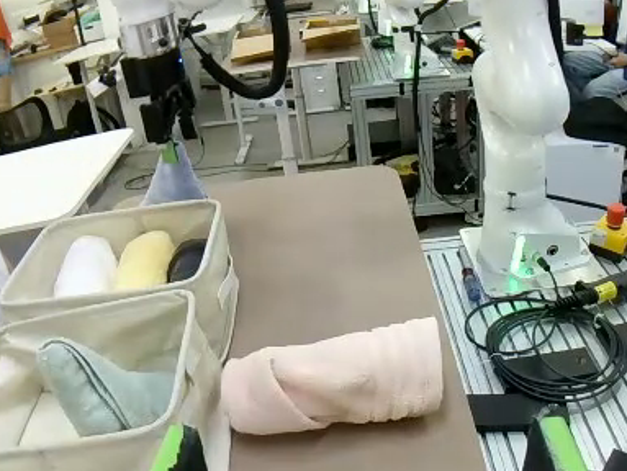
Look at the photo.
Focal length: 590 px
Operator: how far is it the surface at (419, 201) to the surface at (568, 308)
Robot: roughly 187.4 cm
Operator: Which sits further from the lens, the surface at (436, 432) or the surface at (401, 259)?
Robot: the surface at (401, 259)
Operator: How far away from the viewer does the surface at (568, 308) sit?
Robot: roughly 93.3 cm
